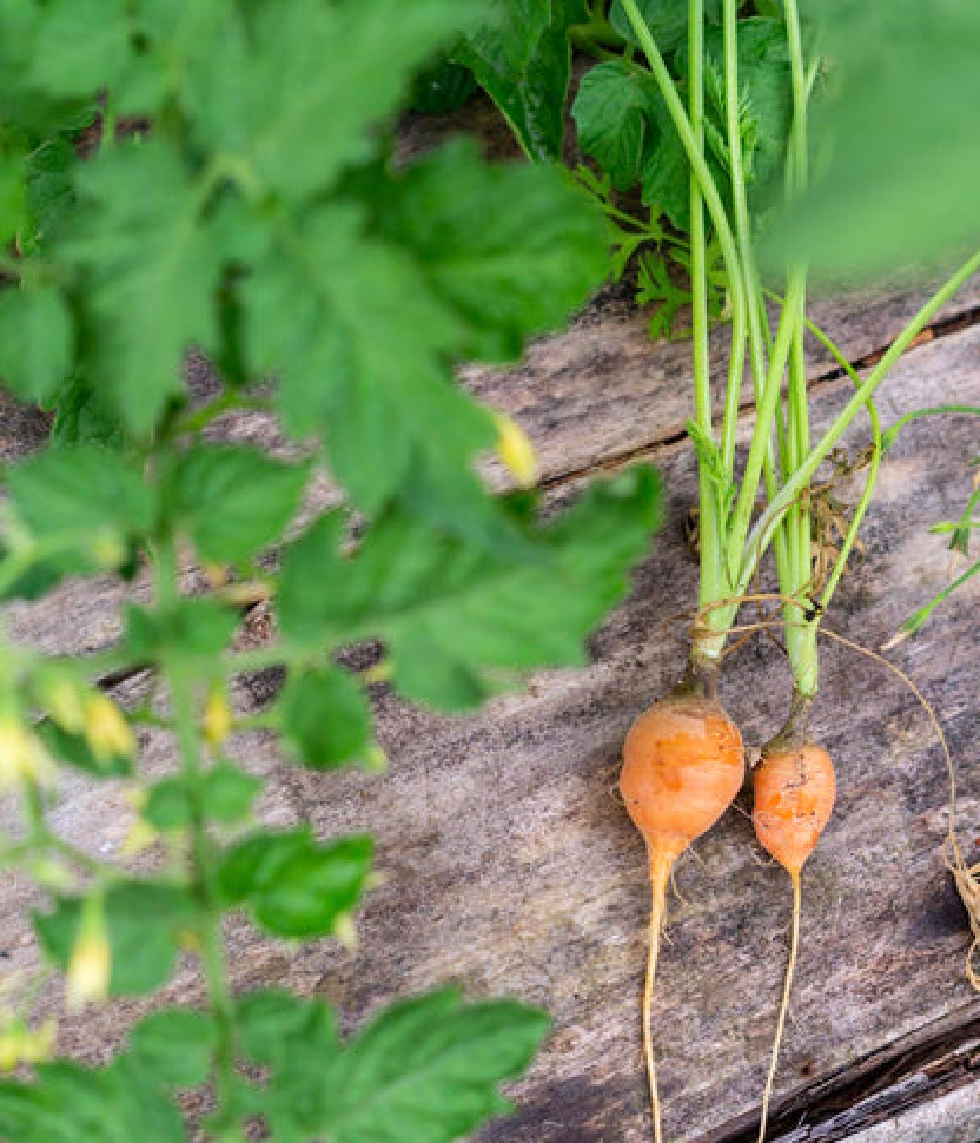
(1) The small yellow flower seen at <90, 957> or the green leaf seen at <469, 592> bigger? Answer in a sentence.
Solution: my pick is the green leaf
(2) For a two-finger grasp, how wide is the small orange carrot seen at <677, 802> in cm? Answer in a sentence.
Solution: My estimate is 2.9 cm.
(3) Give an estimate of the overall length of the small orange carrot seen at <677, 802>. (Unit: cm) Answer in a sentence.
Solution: It comes to about 13.2 cm.
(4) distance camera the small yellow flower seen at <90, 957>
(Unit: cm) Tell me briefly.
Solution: 36.5 cm from the camera.
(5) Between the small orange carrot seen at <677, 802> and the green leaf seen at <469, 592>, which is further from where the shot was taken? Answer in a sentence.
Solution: The small orange carrot is the farther one.
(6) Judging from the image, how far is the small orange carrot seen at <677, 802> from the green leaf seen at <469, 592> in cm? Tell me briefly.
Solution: About 21.7 cm.
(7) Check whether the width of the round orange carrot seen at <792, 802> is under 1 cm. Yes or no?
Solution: No
